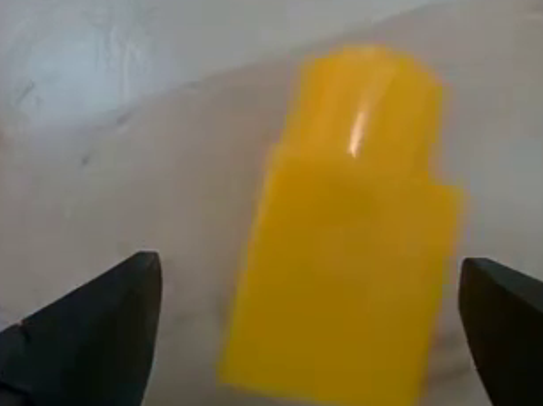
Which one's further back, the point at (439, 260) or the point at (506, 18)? The point at (506, 18).
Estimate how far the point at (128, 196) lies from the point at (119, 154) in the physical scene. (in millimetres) 9 millimeters.
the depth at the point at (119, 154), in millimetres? 115 millimeters.
